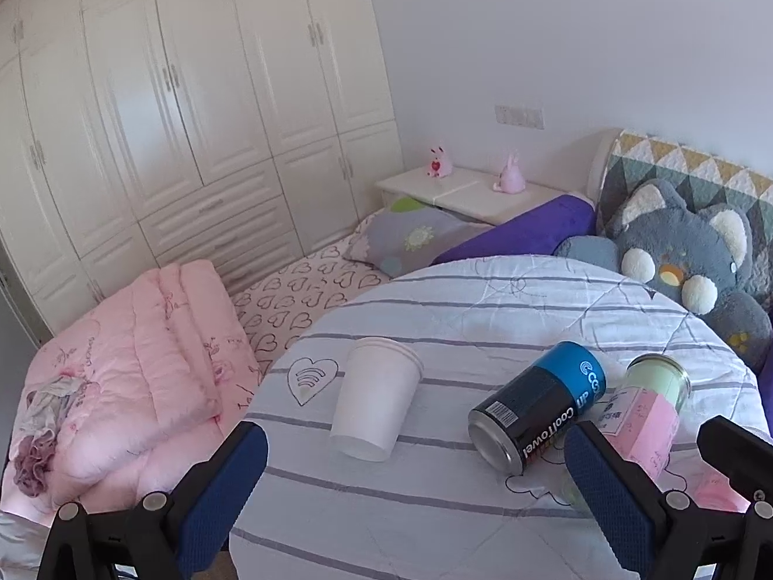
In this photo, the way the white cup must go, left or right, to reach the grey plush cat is right.
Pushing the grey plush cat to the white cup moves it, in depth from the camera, closer
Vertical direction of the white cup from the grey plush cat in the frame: down
